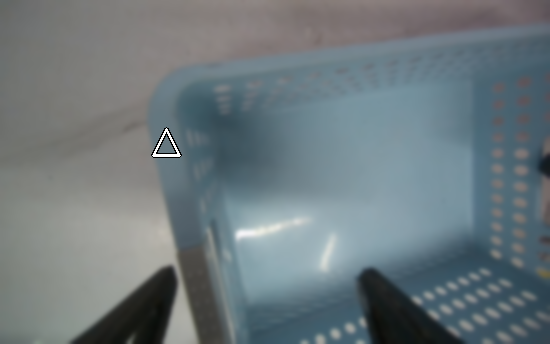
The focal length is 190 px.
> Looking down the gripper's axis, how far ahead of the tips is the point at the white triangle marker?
0.6 centimeters.
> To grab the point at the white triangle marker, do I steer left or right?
Left.
